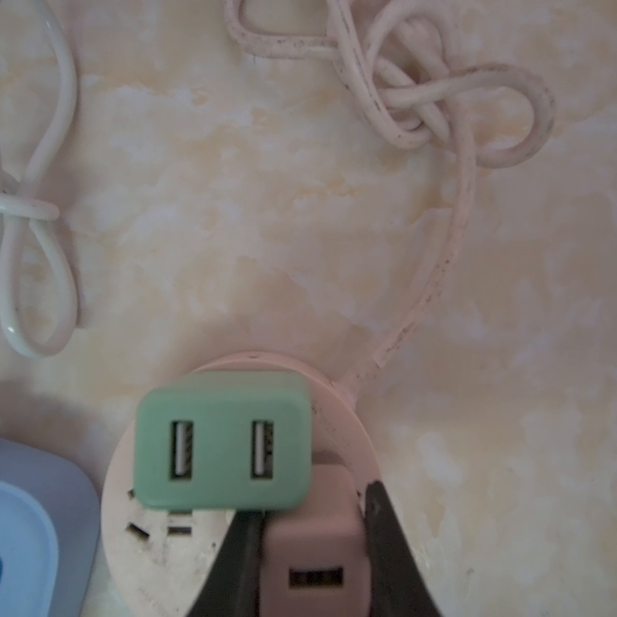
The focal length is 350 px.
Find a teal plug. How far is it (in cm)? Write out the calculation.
Location: (223, 427)
Edges: (135, 440), (311, 440)
Apparent span = 311 - 135 = 176 px
Physical span ≈ 3.7 cm
Depth = focal length * physical span / apparent span = 350 * 3.7 / 176 = 7.4 cm
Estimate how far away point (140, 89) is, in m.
0.147
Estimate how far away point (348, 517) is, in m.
0.076
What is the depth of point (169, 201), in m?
0.147
